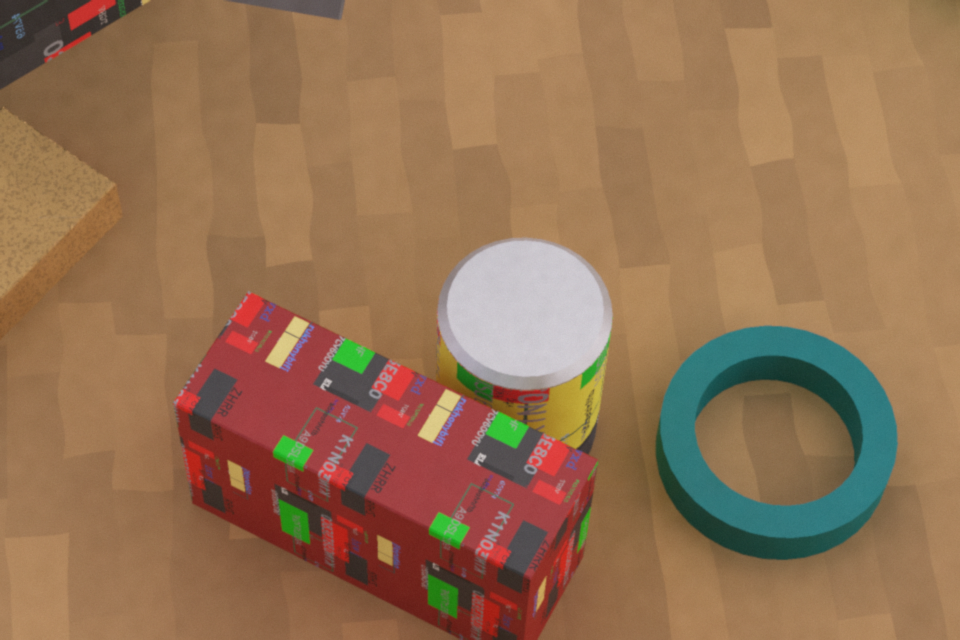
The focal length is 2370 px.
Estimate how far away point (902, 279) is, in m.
1.136
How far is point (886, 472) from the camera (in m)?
1.058
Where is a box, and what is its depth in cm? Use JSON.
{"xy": [383, 475], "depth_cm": 96.7}
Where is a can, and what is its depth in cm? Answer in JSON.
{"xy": [527, 336], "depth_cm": 99.0}
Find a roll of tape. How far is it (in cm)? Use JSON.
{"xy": [806, 371], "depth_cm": 109.3}
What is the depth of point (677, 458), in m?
1.059
